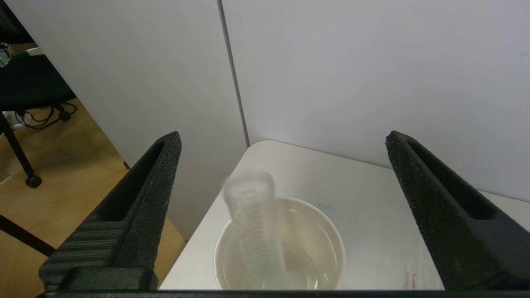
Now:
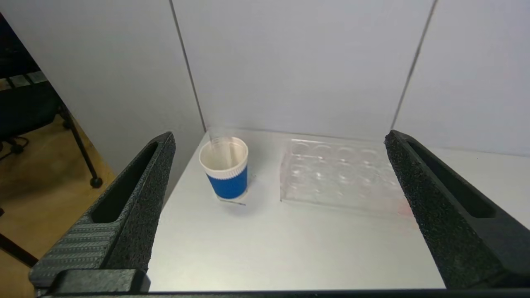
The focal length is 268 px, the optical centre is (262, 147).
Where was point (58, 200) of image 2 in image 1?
[92, 176]
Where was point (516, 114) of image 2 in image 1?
out of view
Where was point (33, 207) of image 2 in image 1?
[69, 180]
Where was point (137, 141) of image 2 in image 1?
[153, 135]
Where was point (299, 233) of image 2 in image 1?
out of view
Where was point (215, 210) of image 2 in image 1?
out of view
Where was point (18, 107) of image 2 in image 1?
[55, 74]
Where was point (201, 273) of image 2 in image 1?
out of view
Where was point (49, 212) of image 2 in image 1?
[81, 188]
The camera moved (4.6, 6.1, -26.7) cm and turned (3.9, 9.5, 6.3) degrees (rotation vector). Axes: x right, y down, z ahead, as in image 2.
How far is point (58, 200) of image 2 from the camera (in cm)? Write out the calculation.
Match in image 1: (92, 176)
Lens distortion: small
With the camera's turn undone = (92, 176) rotated by (-3.9, -9.5, -6.3) degrees = (25, 224)
Disparity in x = 25 − 58 = -33 px
Pixels from centre = 25 − 262 = -237 px
Depth = (focal length × move right − pixels from centre × move ahead) ÷ disparity = (268 × 4.6 − (-237) × (-26.7)) ÷ (-33) = (1232.8 − 6327.9) ÷ (-33) = -5095.1 ÷ (-33) = 154.4 cm
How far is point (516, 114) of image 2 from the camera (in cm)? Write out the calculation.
Match in image 1: out of view, so can't triangulate
Estimated depth ≈ 44.2 cm
